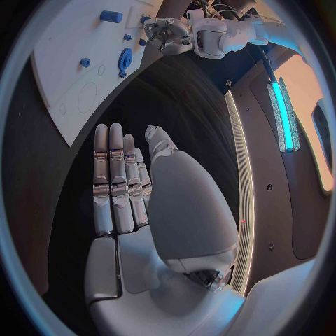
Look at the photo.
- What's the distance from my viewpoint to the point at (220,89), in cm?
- 254.7 centimeters
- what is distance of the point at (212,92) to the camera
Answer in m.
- 1.846 meters
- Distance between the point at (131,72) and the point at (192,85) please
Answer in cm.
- 140.7 centimeters
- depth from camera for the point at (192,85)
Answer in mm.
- 1299 millimeters
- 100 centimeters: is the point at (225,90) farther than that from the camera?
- yep
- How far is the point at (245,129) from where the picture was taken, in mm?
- 1445 millimeters
